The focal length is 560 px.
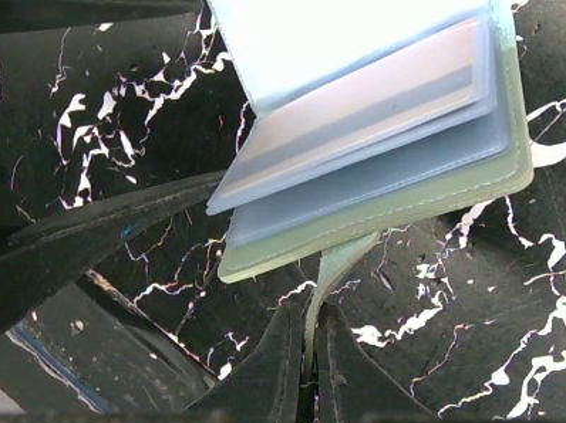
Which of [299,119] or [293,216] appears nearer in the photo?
[293,216]

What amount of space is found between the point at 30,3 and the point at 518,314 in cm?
19.3

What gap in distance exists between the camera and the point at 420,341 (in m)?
0.231

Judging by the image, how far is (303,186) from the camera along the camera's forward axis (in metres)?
0.176

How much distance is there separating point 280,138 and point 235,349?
13.2cm

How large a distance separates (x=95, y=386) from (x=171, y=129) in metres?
0.175

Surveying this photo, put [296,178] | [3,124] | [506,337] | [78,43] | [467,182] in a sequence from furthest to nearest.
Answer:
[3,124] > [78,43] > [506,337] > [296,178] > [467,182]

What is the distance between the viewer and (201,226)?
26.5cm

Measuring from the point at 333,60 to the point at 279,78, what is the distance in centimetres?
2.3

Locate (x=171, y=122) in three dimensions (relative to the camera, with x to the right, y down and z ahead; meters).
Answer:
(-0.050, -0.040, 0.257)

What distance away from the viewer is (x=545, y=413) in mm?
214

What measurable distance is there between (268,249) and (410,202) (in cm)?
5.2

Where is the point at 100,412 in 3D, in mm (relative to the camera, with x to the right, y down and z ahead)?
(-111, 123, 340)

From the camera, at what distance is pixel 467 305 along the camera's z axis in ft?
0.713

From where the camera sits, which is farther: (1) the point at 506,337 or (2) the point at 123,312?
(2) the point at 123,312

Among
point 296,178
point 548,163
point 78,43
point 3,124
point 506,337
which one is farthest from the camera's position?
point 3,124

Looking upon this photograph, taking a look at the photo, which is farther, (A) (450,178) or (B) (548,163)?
(B) (548,163)

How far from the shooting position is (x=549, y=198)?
0.193m

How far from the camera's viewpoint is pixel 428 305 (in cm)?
22.5

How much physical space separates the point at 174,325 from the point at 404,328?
0.405 ft

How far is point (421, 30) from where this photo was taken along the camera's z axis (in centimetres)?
19.3

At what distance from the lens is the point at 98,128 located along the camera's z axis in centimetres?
27.7

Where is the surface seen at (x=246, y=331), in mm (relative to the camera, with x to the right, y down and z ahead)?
(-17, 59, 271)
